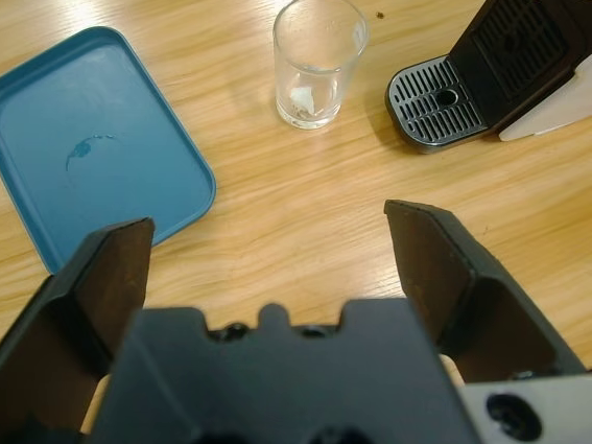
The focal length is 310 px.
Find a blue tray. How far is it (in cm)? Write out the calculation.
Location: (92, 150)
Edges: (10, 195), (170, 109)
Apparent size = sqrt((170 - 10)^2 + (195 - 109)^2) = 182 px
Actual size ≈ 17.2 cm
Depth = focal length * actual size / apparent size = 310 * 17.2 / 182 = 29.3 cm
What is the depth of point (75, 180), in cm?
29.9
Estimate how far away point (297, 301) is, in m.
0.28
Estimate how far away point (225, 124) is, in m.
0.31
